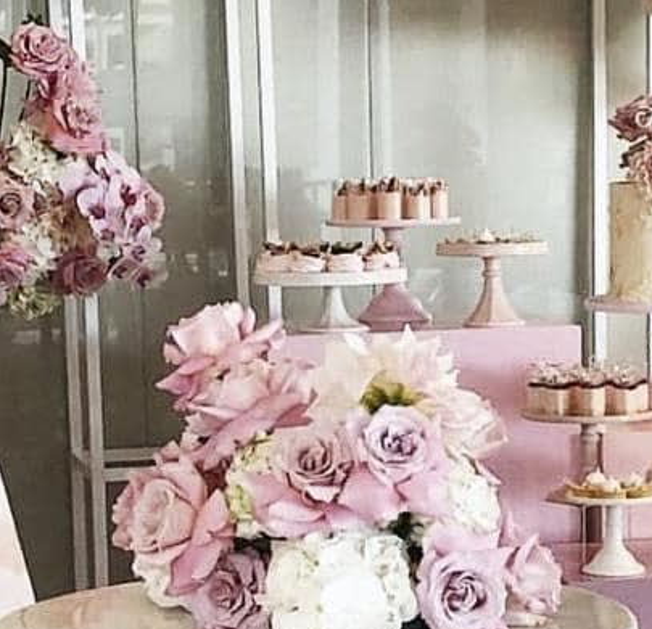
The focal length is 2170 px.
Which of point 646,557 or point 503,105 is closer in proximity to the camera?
point 646,557

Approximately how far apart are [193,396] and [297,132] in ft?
7.75

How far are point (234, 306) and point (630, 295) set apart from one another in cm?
181

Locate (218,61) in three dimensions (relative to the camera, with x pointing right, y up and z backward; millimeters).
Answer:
(-229, 535, -4658)

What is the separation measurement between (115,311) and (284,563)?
243cm

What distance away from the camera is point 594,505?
386 centimetres

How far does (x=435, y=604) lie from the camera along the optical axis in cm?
221

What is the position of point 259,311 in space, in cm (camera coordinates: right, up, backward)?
(-14, 1, -464)

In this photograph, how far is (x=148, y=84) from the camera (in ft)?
15.2

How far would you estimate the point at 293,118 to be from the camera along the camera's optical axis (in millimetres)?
4691

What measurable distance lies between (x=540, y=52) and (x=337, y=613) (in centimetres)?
276

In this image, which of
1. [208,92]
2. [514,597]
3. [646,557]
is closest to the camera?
[514,597]

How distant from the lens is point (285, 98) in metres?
4.69

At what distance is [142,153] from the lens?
4.64 metres

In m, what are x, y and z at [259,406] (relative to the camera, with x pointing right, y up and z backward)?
(-0.07, -0.10, -2.34)

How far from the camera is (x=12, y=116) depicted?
15.1 ft

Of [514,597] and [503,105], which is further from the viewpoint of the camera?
[503,105]

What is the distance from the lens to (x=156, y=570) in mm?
2392

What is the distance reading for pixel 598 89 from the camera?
15.6 feet

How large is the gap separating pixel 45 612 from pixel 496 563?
590 millimetres

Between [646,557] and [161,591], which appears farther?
[646,557]

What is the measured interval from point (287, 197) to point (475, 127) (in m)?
0.44

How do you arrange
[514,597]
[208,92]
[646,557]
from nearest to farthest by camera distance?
[514,597], [646,557], [208,92]
